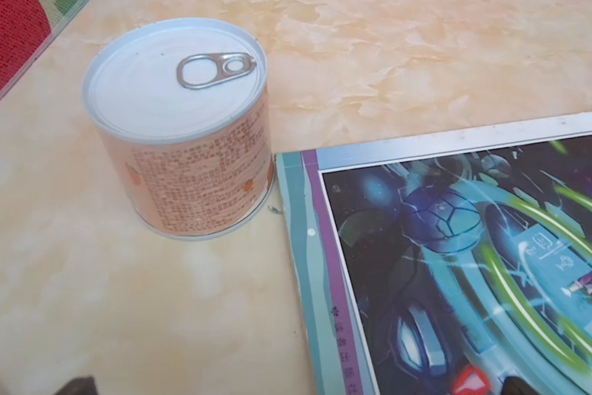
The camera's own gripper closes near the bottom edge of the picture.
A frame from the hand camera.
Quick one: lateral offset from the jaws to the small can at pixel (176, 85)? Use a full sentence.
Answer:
Lining my fingers up with the small can at pixel (176, 85) takes a sideways move of 4.9 cm to the left.
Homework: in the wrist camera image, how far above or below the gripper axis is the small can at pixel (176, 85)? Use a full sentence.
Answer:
To bring the jaws onto the small can at pixel (176, 85) vertically in the wrist view, the gripper should travel 3.9 cm up.
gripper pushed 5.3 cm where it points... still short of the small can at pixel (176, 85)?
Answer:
Yes
